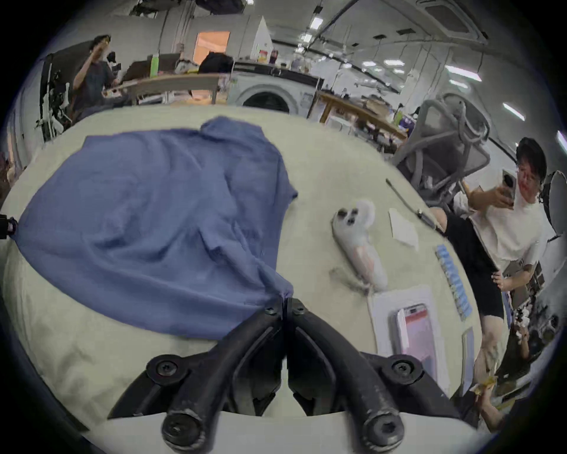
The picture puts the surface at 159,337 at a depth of 9.6 centimeters.
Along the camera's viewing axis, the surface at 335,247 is 21.4 centimeters out.
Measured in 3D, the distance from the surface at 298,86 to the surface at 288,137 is 76.8 centimeters.
